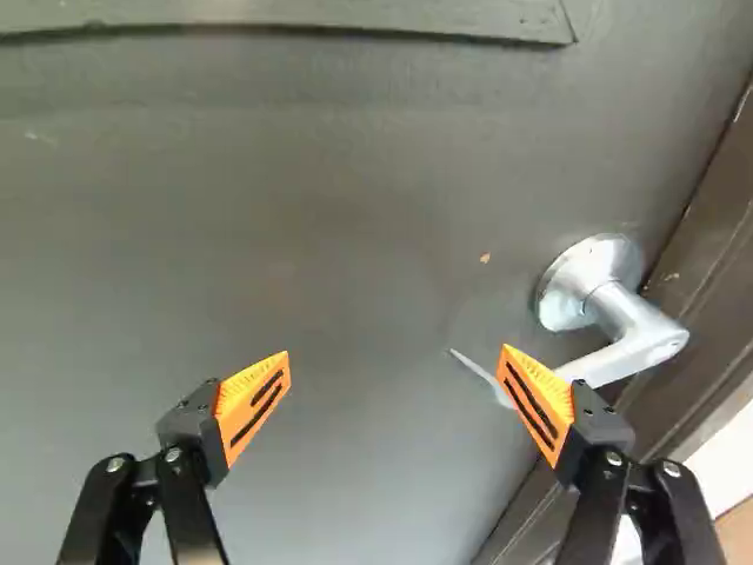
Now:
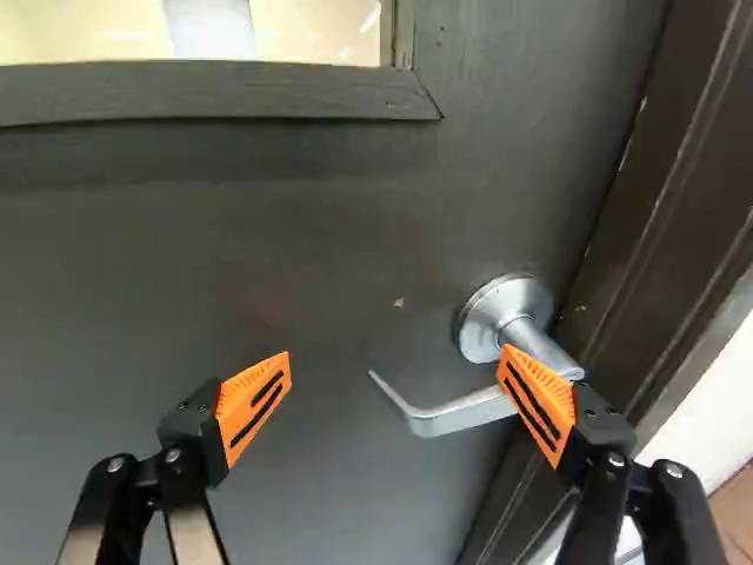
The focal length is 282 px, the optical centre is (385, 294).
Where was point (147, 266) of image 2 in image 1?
[249, 202]
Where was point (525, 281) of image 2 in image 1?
[617, 242]
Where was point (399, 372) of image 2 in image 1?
[471, 336]
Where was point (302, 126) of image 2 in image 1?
[426, 45]
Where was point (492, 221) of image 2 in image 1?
[597, 171]
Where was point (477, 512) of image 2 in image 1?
[514, 489]
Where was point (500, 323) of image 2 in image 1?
[587, 288]
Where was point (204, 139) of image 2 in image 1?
[324, 56]
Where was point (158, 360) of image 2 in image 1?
[246, 306]
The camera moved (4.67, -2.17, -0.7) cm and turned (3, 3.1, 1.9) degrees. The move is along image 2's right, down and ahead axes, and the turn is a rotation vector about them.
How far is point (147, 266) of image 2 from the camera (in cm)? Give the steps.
In image 1: (249, 202)
Lens distortion: small
Corrected for the turn = (249, 202) rotated by (-3, -3.1, -1.9) degrees = (229, 221)
Shift in x = 229 - 147 = 82 px
Pixels from centre = 229 - 385 = -156 px
Depth = (focal length * move right - pixels from centre * move ahead) / shift = (282 * 4.67 - (-156) * (-0.7)) / 82 = (1316.94 - 109.2) / 82 = 1207.74 / 82 = 14.7 cm
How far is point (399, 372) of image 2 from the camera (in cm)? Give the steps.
In image 1: (471, 336)
Lens distortion: small
Corrected for the turn = (471, 336) rotated by (-3, -3.1, -1.9) degrees = (457, 348)
Shift in x = 457 - 399 = 58 px
Pixels from centre = 457 - 385 = 72 px
Depth = (focal length * move right - pixels from centre * move ahead) / shift = (282 * 4.67 - 72 * (-0.7)) / 58 = (1316.94 - (-50.4)) / 58 = 1367.34 / 58 = 23.6 cm
